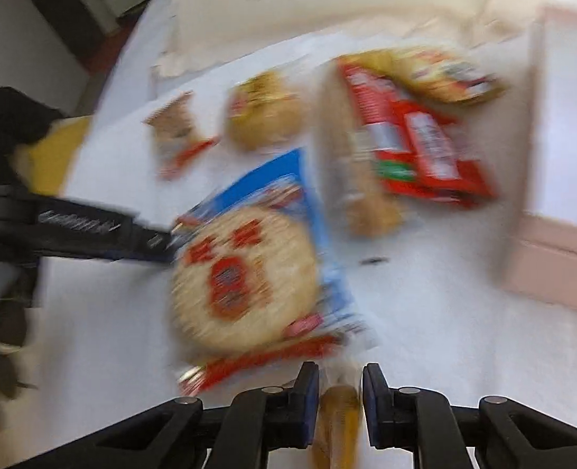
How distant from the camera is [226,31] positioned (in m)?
0.399

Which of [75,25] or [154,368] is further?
[75,25]

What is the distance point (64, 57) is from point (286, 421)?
332.5 centimetres

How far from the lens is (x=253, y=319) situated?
6.91 inches

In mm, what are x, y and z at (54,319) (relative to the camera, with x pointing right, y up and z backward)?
(-187, -60, -267)

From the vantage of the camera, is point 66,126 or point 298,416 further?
point 66,126

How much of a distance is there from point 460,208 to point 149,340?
19.2cm

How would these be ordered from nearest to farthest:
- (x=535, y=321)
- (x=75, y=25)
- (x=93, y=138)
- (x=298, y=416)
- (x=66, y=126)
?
(x=298, y=416), (x=535, y=321), (x=93, y=138), (x=66, y=126), (x=75, y=25)

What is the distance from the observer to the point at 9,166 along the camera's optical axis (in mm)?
973

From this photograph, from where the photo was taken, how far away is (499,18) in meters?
0.265

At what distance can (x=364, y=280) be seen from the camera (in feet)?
0.629

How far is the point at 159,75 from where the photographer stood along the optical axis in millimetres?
436

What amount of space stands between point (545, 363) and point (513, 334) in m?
0.020

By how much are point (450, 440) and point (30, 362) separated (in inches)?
12.38

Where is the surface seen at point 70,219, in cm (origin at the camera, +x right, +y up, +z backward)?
(-11.7, 1.1, -18.7)

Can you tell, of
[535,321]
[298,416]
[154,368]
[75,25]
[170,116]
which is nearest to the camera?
[298,416]

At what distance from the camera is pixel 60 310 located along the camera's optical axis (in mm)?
269

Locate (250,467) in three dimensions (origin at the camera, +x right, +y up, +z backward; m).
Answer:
(-0.008, -0.040, -0.059)

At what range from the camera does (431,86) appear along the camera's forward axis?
0.723ft

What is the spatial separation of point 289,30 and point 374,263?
0.919 ft

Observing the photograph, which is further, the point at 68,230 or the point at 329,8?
the point at 329,8

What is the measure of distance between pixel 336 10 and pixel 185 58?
186 mm

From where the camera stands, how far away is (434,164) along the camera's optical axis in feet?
0.637
